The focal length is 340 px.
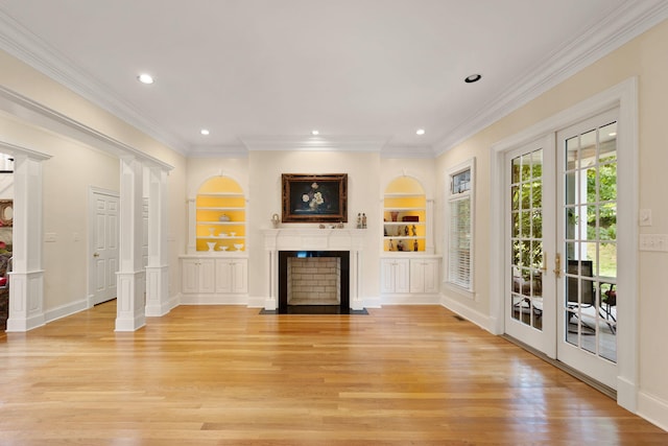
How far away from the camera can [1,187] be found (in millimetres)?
5312

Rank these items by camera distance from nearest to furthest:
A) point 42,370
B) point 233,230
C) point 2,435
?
point 2,435
point 42,370
point 233,230

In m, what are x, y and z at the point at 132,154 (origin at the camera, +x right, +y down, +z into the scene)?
(-2.71, -0.92, 4.54)

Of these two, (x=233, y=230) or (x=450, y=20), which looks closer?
(x=450, y=20)

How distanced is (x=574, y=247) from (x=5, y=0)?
16.1 feet

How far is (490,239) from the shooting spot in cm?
435

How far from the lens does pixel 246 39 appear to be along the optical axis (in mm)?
2812

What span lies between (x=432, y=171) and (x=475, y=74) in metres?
2.98

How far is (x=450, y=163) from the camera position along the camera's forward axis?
5723 mm

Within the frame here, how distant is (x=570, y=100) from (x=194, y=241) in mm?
5929

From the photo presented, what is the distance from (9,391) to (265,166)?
415cm

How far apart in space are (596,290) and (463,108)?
2.62m

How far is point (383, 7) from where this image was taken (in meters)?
2.42

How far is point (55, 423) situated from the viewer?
2.33 metres

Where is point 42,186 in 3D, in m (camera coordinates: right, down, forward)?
(-4.21, -0.53, 4.89)

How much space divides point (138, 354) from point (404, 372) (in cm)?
279

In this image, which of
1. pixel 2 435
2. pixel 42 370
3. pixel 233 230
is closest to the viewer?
pixel 2 435

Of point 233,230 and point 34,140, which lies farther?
point 233,230

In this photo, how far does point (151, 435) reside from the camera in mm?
2203

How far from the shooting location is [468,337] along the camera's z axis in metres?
4.20

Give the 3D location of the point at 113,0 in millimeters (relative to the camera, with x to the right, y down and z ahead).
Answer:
(-1533, -1544, 2354)

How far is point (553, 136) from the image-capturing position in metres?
3.38

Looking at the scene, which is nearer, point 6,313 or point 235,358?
point 235,358
